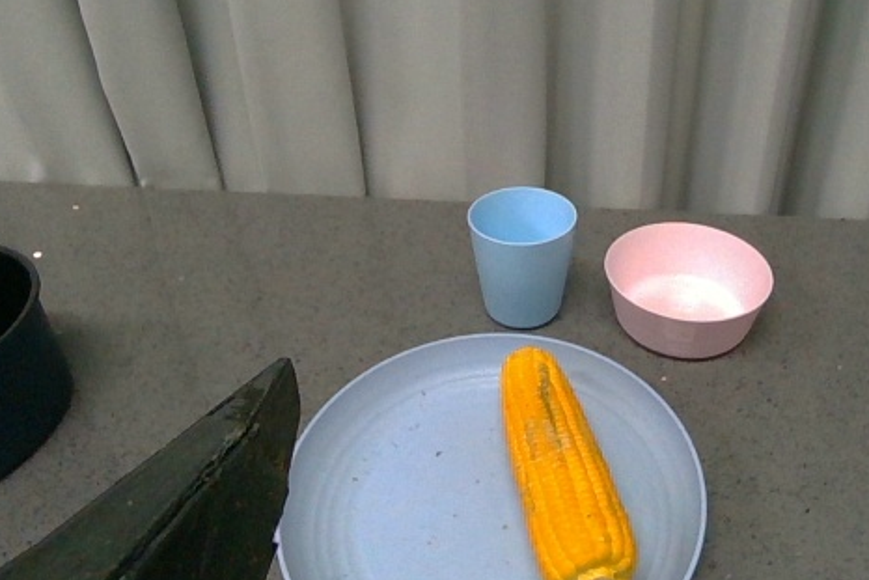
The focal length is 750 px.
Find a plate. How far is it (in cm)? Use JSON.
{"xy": [405, 551], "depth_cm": 38.9}
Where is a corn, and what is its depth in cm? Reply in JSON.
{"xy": [579, 526], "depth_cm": 34.6}
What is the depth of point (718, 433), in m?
0.464
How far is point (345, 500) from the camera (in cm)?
41.2
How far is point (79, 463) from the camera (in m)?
0.447
